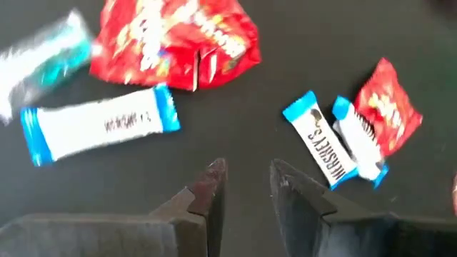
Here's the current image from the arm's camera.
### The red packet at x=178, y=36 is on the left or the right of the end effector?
left

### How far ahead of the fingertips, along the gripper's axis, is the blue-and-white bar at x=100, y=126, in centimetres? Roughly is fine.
5 cm

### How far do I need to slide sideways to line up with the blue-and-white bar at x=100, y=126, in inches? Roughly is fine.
left by 4 in

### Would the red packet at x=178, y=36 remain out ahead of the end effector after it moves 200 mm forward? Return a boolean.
false

